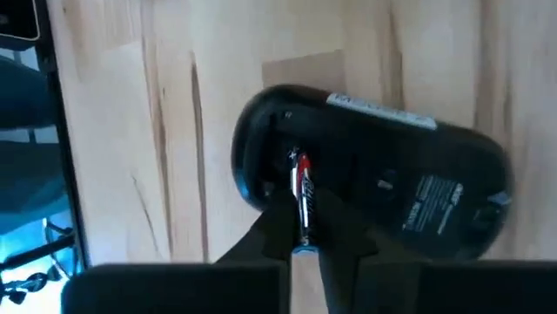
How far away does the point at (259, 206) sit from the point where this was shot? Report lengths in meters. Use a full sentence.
From where the picture was taken, the point at (259, 206) is about 0.116 meters away.

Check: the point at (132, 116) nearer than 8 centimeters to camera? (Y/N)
N

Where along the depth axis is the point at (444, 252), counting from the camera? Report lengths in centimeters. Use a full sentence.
The camera sees the point at (444, 252) at a depth of 10.3 centimeters.

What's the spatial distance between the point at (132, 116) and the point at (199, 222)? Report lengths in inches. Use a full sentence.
The distance from the point at (132, 116) to the point at (199, 222) is 3.4 inches.

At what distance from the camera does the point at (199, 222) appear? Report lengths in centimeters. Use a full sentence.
The point at (199, 222) lies at roughly 18.0 centimeters from the camera.

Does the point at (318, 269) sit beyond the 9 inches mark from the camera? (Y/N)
N

